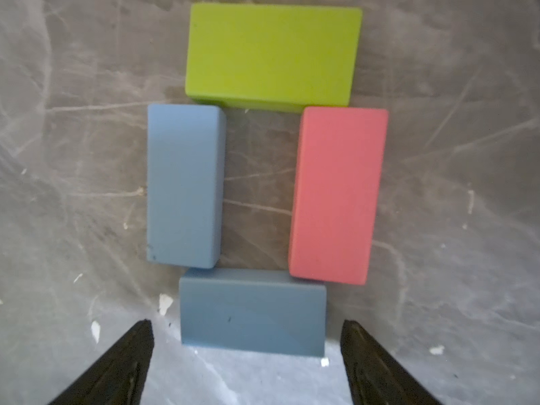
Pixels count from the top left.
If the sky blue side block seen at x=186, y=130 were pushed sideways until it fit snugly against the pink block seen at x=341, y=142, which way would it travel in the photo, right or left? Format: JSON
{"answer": "right"}
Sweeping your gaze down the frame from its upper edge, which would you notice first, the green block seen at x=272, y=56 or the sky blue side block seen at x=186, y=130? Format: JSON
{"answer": "the green block"}
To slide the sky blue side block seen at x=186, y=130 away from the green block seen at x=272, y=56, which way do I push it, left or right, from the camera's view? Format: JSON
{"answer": "left"}
